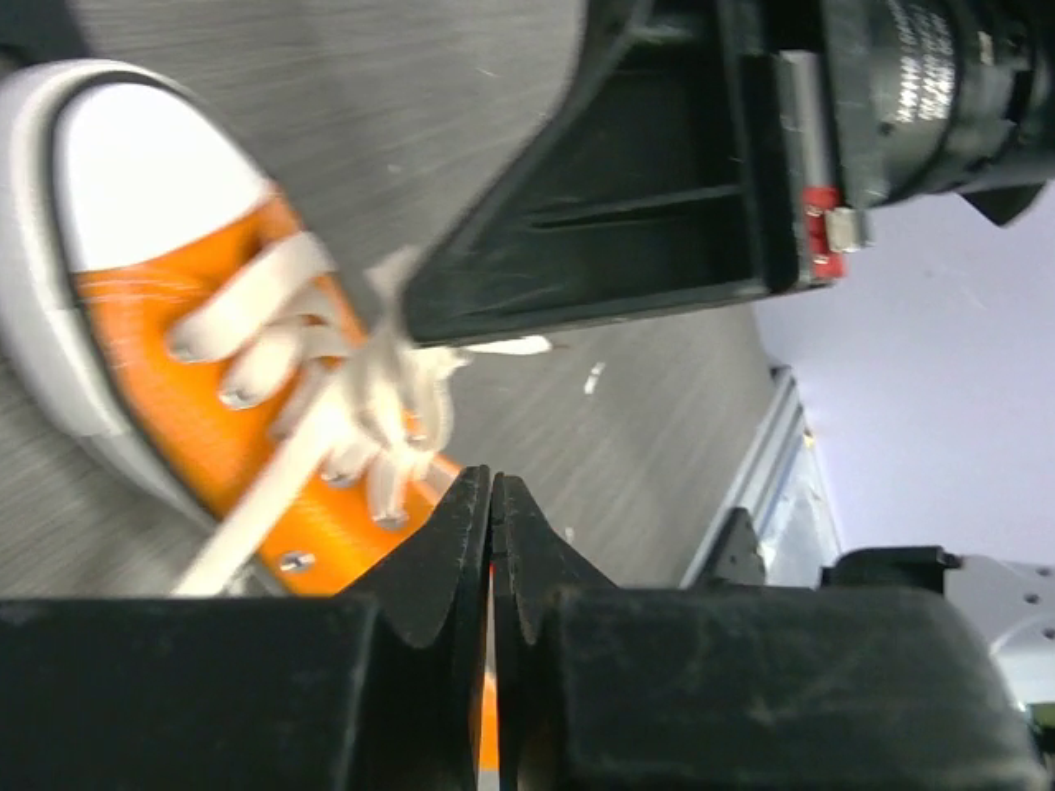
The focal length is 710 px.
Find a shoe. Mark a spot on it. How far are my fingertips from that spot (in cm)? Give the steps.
Where the fingertips would meet: pixel (483, 485), depth ≈ 14.9 cm
Shoe: pixel (195, 358), depth ≈ 16.5 cm
Ahead = object depth - fingertip depth = 16.5 - 14.9 = 1.6 cm
Right of the fingertips ≈ -6.7 cm
Down from the fingertips ≈ -2.7 cm
Total distance = √(ahead² + right² + down²) = √(1.6² + (-6.7)² + (-2.7)²) = 7.4 cm
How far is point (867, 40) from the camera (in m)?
0.148
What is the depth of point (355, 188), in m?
0.273
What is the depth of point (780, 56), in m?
0.145
